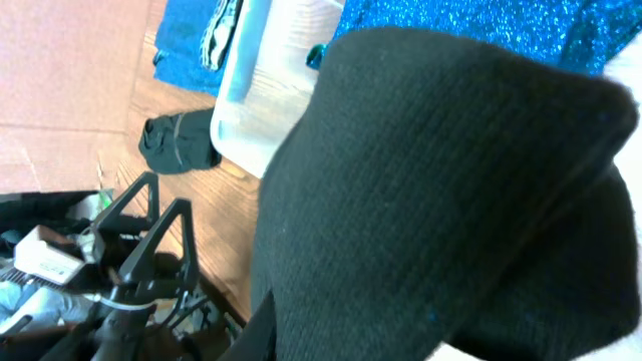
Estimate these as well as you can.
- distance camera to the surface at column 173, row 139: 57.9 centimeters
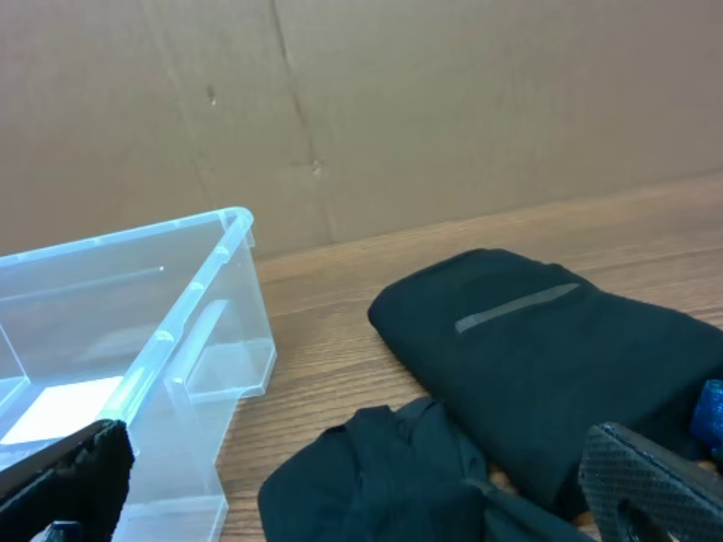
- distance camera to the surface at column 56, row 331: 48.3 centimeters
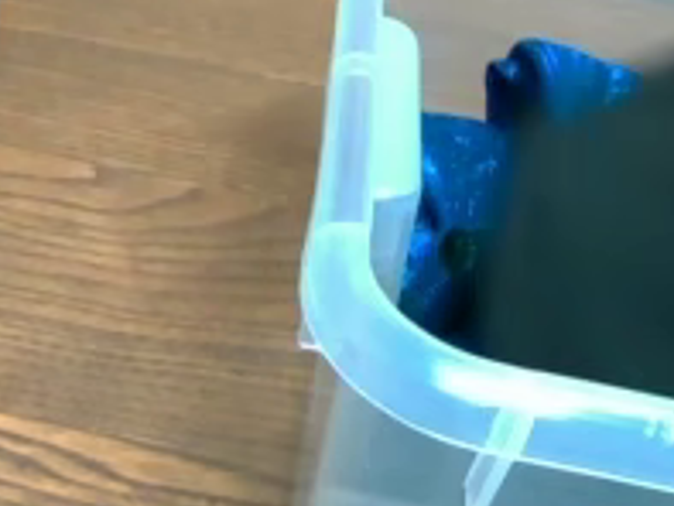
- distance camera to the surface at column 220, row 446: 31.4 centimeters
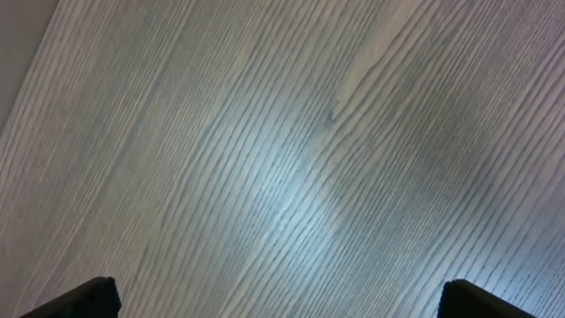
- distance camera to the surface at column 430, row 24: 37.5 centimeters
